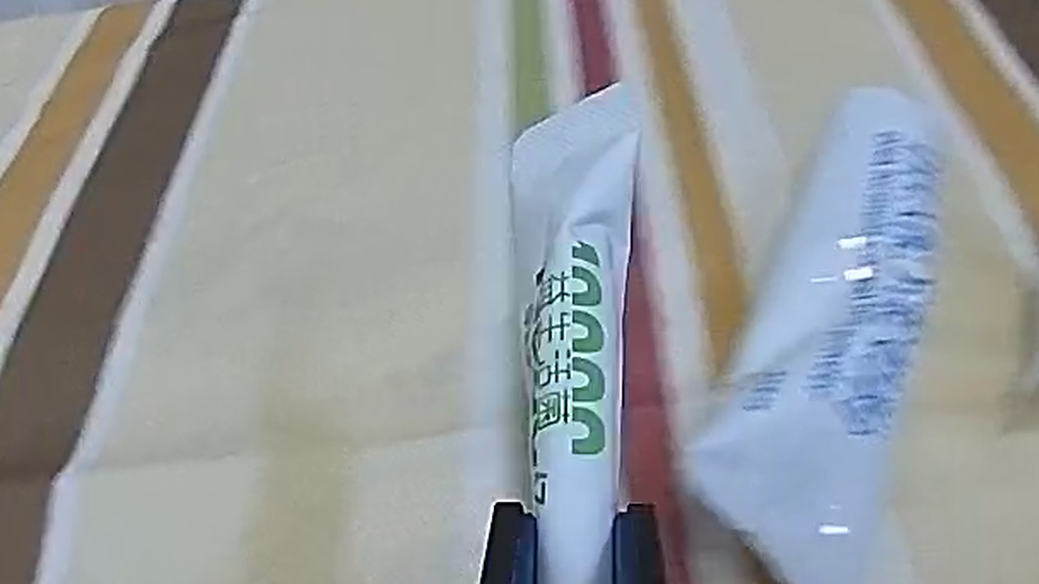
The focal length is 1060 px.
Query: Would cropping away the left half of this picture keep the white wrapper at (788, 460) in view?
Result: yes
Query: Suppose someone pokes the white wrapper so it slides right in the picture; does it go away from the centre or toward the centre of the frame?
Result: away from the centre
